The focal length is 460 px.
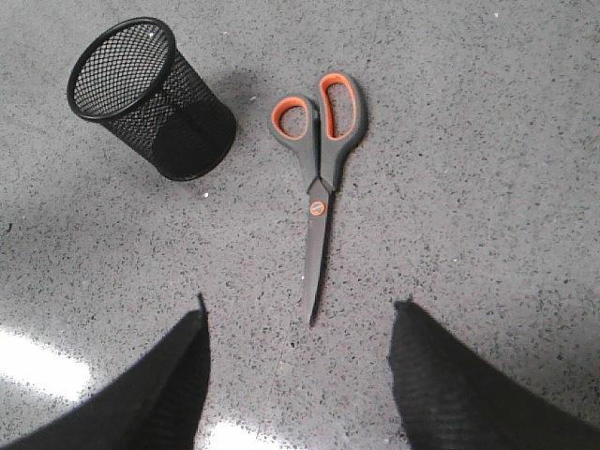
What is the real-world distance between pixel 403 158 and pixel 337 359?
14.4 centimetres

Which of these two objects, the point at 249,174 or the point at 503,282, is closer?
the point at 503,282

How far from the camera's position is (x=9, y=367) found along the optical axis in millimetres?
372

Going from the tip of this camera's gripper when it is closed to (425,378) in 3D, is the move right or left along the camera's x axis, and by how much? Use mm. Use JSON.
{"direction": "right", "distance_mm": 23}

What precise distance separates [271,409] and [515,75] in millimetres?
275

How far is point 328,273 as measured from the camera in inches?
12.11

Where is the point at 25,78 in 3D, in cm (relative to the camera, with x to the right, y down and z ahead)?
(-33.0, -16.3, 55.0)

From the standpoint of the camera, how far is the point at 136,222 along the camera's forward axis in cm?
38.9

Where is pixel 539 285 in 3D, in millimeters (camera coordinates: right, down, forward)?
(132, 39, 259)

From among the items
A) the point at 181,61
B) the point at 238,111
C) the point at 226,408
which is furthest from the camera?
the point at 238,111

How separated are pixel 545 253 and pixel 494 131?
90mm

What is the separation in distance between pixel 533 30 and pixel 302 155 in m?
0.19

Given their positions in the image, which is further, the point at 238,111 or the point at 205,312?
the point at 238,111

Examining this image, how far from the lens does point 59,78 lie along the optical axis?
524 millimetres

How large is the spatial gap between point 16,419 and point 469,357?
0.38 meters

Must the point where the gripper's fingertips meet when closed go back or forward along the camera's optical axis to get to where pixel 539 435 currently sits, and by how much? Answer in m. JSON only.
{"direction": "back", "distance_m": 0.056}

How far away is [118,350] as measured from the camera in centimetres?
34.2

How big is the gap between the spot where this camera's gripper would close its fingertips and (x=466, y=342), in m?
0.17

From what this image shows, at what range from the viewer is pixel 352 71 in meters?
0.38

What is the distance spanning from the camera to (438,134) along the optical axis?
0.32 metres

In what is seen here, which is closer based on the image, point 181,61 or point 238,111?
point 181,61

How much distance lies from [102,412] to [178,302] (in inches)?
10.94

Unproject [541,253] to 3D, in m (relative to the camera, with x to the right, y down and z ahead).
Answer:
(0.137, 0.022, 0.266)

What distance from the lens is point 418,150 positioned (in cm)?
32.3

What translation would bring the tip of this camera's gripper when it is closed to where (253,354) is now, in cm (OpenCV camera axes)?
(-3.3, 6.0, 18.5)

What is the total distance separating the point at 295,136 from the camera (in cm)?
36.7

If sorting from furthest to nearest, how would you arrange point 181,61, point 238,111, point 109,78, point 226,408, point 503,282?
point 238,111, point 109,78, point 181,61, point 226,408, point 503,282
